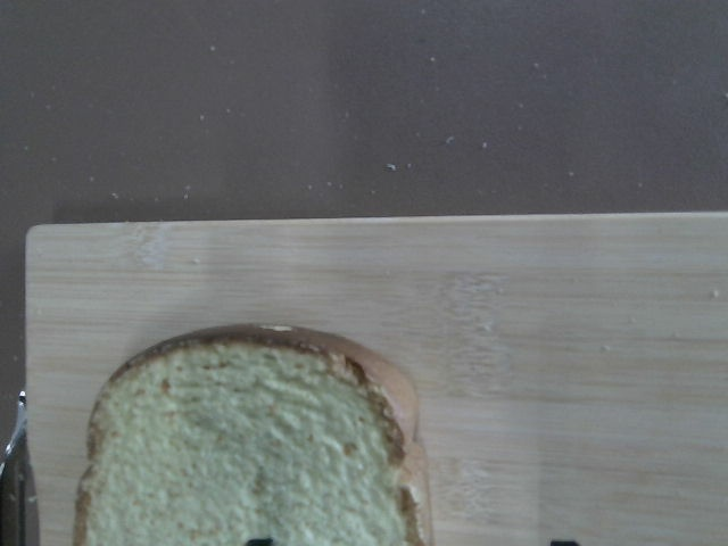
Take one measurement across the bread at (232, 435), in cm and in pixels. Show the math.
True size ≈ 10.4 cm
Edge pixels: (89, 435), (413, 435)
Size in pixels = 413 - 89 = 324 px
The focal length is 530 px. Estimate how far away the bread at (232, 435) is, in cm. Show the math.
Depth = focal length * true size / size in pixels = 530 * 10.4 / 324 = 17.0 cm
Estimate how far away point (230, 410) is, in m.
0.159
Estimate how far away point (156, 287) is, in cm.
18.3
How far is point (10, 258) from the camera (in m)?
0.214
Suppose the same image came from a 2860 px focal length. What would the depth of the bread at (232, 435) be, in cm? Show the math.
Depth = focal length * true size / size in pixels = 2860 * 10.4 / 324 = 91.8 cm
